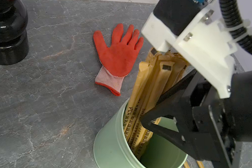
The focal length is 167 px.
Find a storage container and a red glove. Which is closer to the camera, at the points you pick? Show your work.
Storage container: pixel (110, 153), depth ~ 24.7 cm
Red glove: pixel (117, 55), depth ~ 44.7 cm
Compare the depths: 24.7 < 44.7
Closer to the camera: storage container
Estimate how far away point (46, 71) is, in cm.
37.6
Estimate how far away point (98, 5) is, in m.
0.521
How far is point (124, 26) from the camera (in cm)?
52.0
